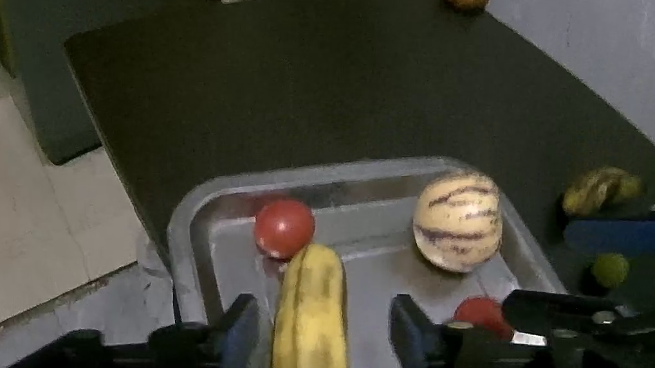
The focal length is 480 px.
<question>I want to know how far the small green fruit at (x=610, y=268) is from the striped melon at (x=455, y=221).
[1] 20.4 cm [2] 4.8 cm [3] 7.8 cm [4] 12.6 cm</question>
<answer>4</answer>
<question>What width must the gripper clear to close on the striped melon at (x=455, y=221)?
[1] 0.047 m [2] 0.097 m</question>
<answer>1</answer>
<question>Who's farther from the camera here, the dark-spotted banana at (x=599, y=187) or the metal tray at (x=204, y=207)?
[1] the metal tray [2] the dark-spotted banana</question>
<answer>2</answer>
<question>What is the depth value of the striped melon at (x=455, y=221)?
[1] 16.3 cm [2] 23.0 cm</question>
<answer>2</answer>
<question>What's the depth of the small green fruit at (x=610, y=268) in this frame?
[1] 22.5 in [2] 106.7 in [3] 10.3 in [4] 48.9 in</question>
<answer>3</answer>
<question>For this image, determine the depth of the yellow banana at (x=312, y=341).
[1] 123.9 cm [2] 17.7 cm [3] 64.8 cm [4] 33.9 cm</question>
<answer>2</answer>
